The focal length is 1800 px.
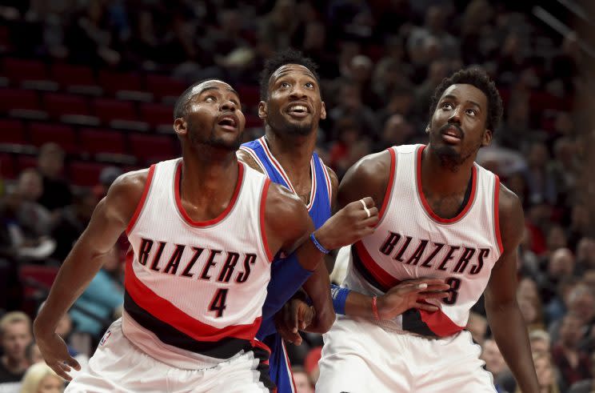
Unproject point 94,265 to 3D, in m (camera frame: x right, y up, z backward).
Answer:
(-0.84, -0.28, -7.41)

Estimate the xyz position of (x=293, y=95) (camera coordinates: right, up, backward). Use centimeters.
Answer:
(-2, 47, -842)

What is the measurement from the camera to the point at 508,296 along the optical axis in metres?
8.75

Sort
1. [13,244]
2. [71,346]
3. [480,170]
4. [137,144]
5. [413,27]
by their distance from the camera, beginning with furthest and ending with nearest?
[413,27] > [137,144] > [13,244] > [71,346] > [480,170]

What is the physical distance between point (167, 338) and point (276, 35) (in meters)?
17.0

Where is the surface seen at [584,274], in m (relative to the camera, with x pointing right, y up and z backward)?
(3.01, -0.82, -18.89)

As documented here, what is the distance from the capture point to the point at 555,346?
16375 mm

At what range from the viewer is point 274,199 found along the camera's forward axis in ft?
24.2

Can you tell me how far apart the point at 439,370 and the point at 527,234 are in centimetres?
1171

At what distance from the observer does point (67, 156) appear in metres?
19.4

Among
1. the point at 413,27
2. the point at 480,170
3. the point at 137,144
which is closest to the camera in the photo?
the point at 480,170

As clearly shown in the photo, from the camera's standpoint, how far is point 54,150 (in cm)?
1780

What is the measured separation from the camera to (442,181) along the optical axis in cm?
832

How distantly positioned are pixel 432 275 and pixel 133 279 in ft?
5.23

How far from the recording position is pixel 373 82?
2275 centimetres

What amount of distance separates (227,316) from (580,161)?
15.7 metres

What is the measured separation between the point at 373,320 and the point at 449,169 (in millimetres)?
779

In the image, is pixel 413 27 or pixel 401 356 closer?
pixel 401 356

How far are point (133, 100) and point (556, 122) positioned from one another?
5.94 m

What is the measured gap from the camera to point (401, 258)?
827 cm

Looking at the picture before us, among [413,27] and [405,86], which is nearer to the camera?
[405,86]

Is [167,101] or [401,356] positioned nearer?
[401,356]

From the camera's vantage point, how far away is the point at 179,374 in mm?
7223
